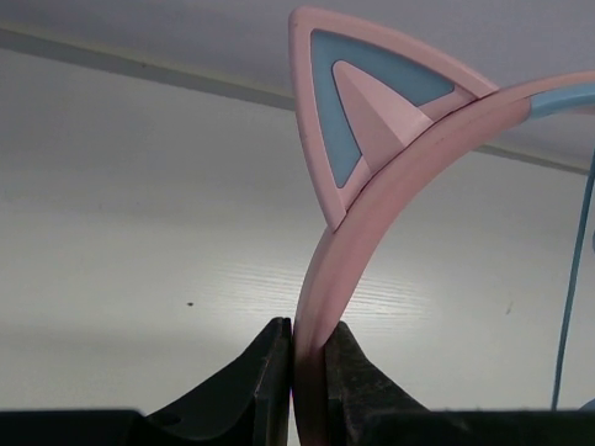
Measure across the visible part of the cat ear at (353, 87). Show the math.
Actual size ~ 4.1 cm
Endpoints: (291, 16), (405, 147)
Apparent size = sqrt((405 - 291)**2 + (147 - 16)**2) = 174 px
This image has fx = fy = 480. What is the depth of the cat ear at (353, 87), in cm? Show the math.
Distance = focal length * actual size / apparent size = 480 * 4.1 / 174 = 11.3 cm
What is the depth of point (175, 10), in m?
0.40
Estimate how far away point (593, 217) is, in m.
0.64
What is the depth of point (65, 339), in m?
0.40
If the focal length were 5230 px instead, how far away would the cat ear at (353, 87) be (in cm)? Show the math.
Distance = focal length * actual size / apparent size = 5230 * 4.1 / 174 = 123.2 cm
